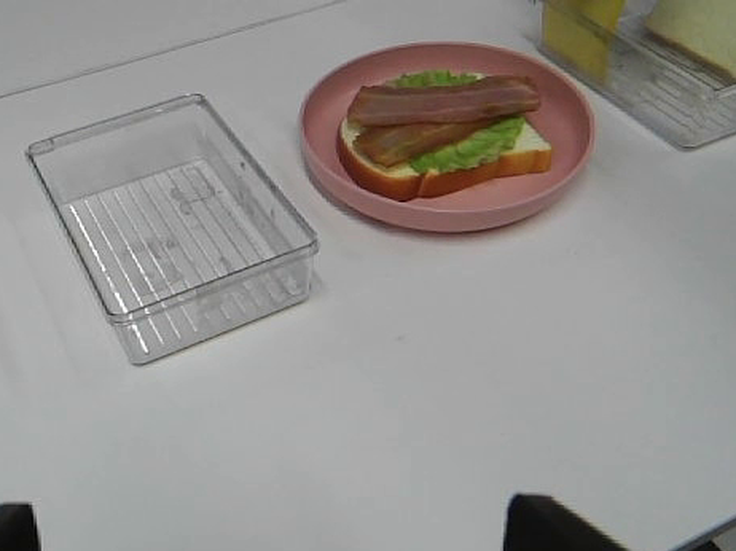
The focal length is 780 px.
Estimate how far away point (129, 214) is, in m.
0.565
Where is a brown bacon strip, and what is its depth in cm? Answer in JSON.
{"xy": [389, 144], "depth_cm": 54.9}
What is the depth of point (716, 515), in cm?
39.0
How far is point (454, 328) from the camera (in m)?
0.479
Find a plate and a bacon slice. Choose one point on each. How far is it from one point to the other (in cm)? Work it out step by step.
Plate: at (496, 203), depth ≈ 54.3 cm
Bacon slice: at (491, 96), depth ≈ 56.4 cm
Offset across the image ≈ 8.0 cm
Depth offset = 56.4 − 54.3 = 2.1 cm
Distance = √(offset across the image² + depth offset²) = √(8.0² + 2.1²) = 8.3 cm
